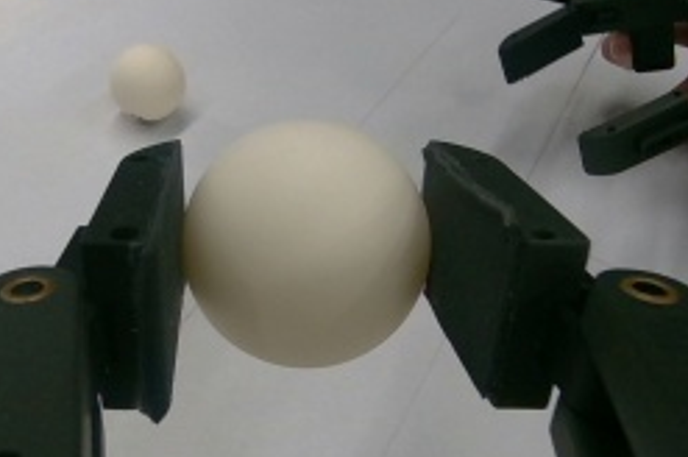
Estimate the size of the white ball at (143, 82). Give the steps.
Physical span ≈ 3.9 cm
Edges: (110, 82), (185, 82)
Span in pixels = 185 - 110 = 75 px
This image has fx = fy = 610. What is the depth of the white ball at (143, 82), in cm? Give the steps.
Depth = focal length · physical span / span in pixels = 610 · 3.9 / 75 = 31.7 cm
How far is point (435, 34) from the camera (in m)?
0.41
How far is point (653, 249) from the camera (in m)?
0.28
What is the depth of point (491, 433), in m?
0.21
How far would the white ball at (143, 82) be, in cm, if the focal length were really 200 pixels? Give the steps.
Depth = focal length · physical span / span in pixels = 200 · 3.9 / 75 = 10.4 cm
